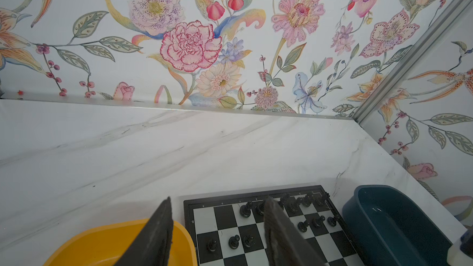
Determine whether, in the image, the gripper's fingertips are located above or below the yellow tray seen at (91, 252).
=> Above
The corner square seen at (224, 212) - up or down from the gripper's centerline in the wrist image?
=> Down
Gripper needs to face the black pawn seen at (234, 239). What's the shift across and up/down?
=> 1.0 inches to the right / 8.2 inches down
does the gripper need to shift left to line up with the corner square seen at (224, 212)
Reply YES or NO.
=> NO
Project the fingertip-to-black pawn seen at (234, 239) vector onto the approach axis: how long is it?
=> 4.0 inches
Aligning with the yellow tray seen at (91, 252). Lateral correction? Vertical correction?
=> 6.3 inches to the left / 6.7 inches down
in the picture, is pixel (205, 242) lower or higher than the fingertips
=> Lower
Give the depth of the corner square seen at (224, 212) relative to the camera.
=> 12.5 inches
